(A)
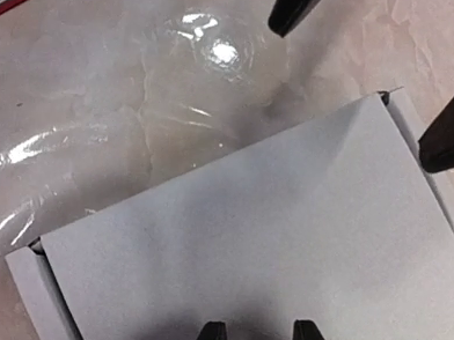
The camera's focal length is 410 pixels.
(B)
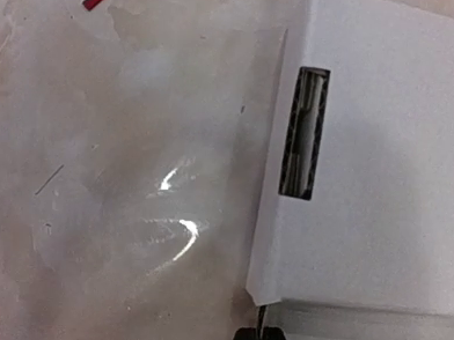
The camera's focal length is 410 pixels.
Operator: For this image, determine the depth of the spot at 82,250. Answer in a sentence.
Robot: It's 11.3 cm away.
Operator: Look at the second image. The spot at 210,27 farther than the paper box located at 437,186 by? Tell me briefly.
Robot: Roughly 3.4 cm farther from the camera.
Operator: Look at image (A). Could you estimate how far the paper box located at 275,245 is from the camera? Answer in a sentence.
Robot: The depth is 11.3 cm.
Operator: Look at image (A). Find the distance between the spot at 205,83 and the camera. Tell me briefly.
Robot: Looks like 14.8 cm.
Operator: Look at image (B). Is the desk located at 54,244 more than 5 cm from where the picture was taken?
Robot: yes
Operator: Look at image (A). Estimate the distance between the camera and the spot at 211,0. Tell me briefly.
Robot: About 15.7 cm from the camera.
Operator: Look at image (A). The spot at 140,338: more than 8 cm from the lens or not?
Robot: yes
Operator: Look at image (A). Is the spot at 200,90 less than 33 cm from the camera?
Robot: yes
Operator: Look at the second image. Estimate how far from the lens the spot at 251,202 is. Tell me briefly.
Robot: Roughly 11.3 cm.
